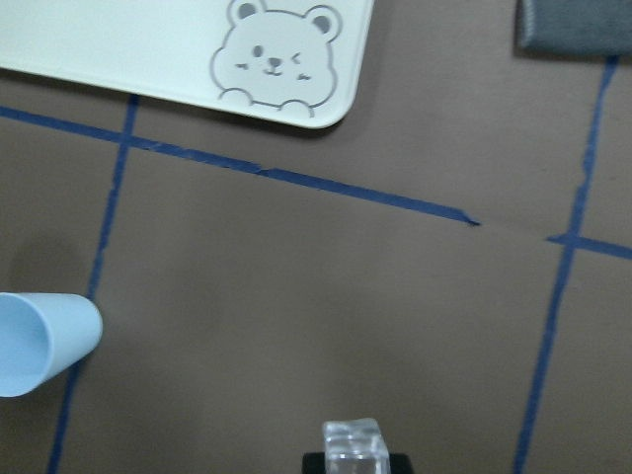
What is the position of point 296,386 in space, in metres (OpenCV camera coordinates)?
(-0.018, 0.131, 0.397)

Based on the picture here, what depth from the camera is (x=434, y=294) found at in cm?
38.7

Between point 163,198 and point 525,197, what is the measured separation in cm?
31.4

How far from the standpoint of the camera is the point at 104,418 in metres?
0.41

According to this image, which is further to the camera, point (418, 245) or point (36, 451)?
point (36, 451)

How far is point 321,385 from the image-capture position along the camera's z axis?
15.57 inches

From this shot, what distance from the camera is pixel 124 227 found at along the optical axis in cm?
41.4

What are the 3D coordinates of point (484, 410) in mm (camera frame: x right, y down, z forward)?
(140, 146, 382)

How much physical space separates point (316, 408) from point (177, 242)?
19.1 centimetres

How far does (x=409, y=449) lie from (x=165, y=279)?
0.847 feet

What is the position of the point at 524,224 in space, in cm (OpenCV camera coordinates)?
(17.3, -0.9, 38.1)

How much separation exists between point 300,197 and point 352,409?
7.42 inches

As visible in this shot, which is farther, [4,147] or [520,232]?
[4,147]

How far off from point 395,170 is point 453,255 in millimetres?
87

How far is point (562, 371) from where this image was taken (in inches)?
14.81

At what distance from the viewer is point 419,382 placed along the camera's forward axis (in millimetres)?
388

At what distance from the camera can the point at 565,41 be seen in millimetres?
365

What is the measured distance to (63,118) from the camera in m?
0.42

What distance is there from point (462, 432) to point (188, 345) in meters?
0.25

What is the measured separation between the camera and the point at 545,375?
1.239 ft

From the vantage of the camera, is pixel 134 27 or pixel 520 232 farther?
pixel 134 27
